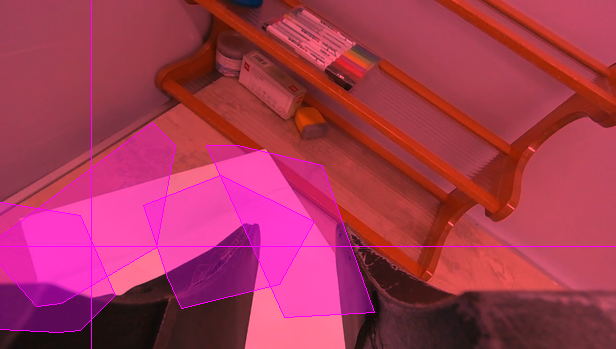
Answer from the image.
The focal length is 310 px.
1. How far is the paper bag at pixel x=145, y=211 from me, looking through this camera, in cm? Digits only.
26.0
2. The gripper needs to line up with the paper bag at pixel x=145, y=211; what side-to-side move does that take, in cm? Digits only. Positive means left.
+13.2
